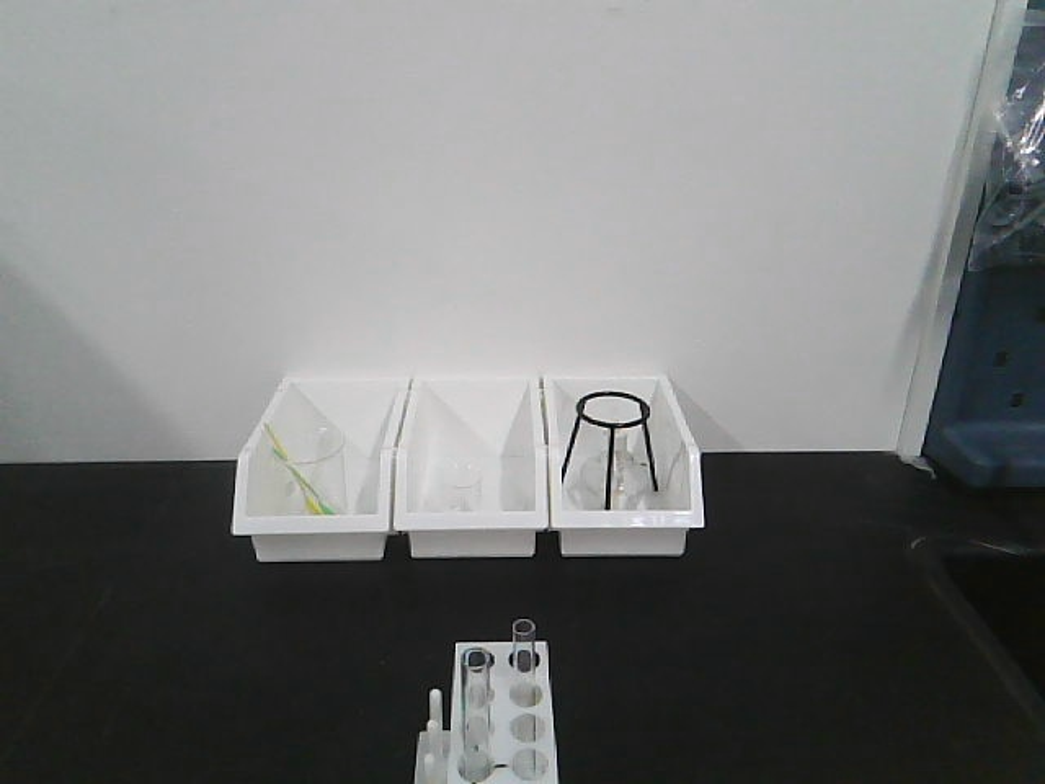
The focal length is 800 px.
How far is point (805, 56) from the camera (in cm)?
85.4
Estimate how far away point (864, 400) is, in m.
1.022
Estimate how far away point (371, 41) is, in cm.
83.6
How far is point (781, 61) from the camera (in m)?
0.856
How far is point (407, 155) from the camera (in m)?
0.881
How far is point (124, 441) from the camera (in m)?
1.019
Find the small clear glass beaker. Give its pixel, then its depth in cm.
(456, 498), 92.8 cm
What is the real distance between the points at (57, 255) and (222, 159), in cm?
22.4
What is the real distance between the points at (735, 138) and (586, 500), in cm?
44.0
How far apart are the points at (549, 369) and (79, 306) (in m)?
0.559
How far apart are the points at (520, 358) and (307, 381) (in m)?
0.259
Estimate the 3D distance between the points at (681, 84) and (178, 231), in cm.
58.2
